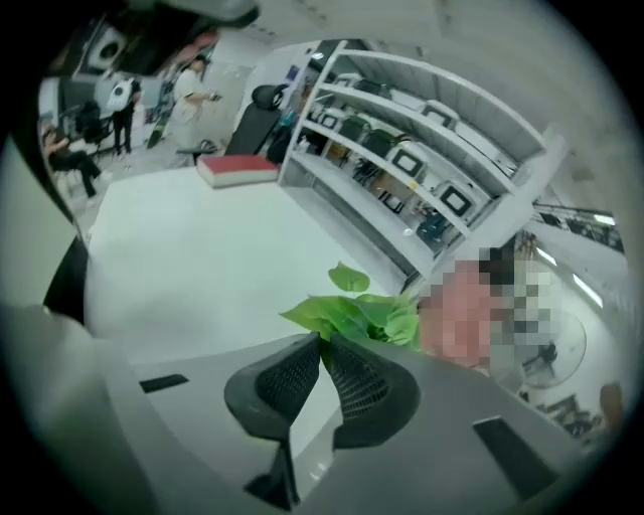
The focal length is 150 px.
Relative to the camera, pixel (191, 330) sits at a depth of 17.0 cm.
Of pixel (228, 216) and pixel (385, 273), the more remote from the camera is pixel (385, 273).
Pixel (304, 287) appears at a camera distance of 31.5 cm.
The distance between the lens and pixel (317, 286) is 33.2 cm.
